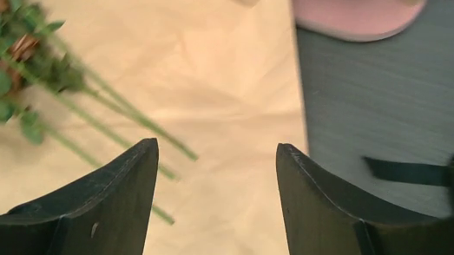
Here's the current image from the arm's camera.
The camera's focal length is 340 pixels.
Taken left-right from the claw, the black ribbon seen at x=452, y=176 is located 268 mm to the right.
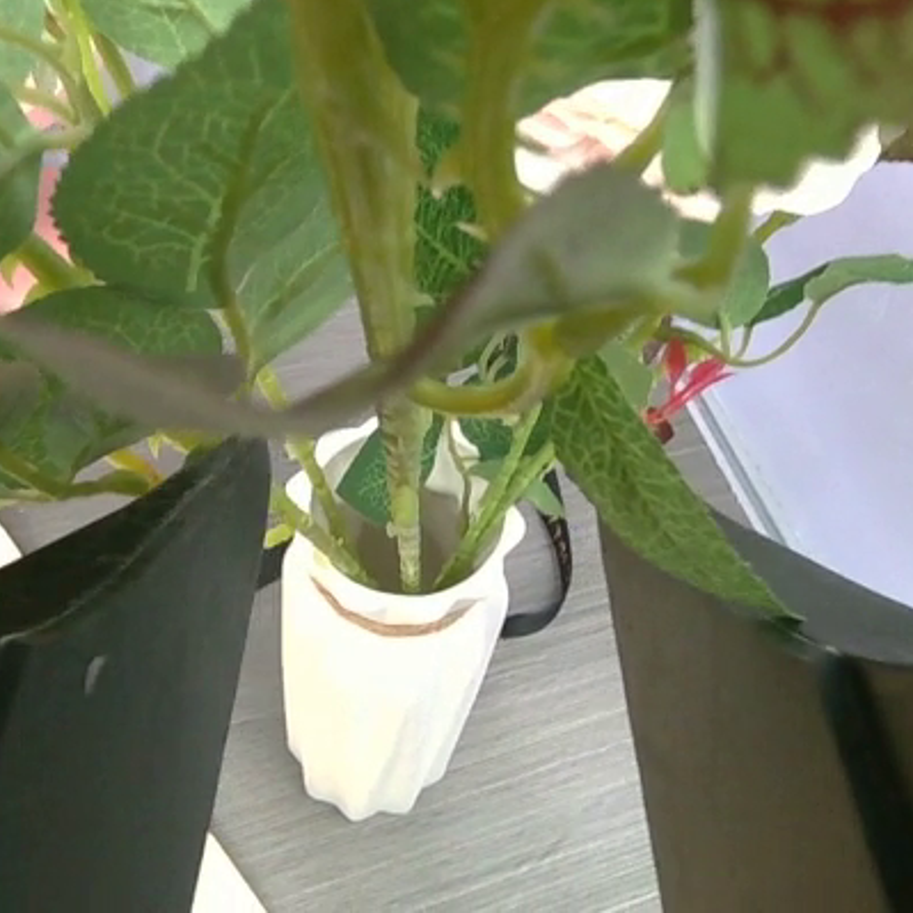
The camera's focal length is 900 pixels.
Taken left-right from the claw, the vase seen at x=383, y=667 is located 17 mm to the left.
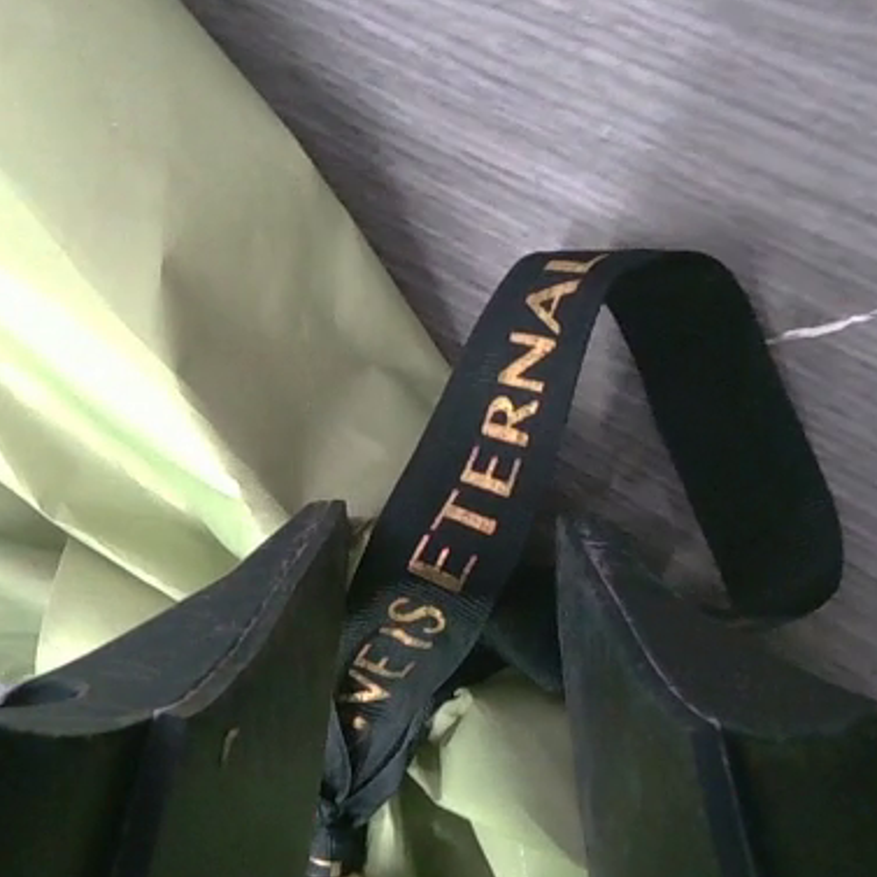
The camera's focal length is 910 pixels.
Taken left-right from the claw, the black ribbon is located 1 mm to the right.
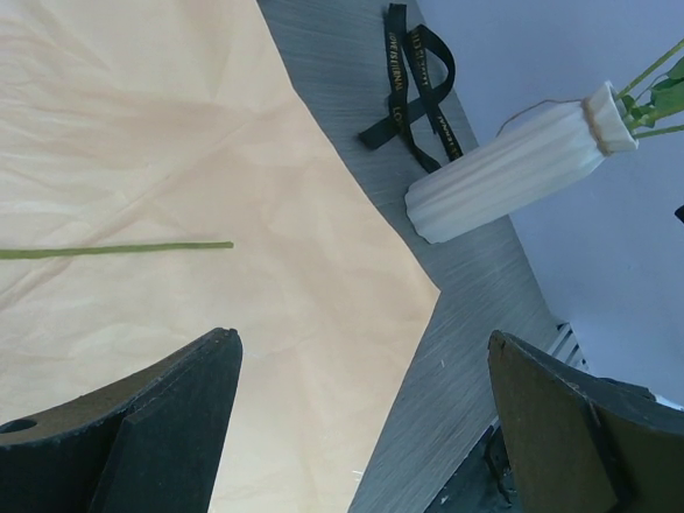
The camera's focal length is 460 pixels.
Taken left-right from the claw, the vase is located 162 mm to the right.
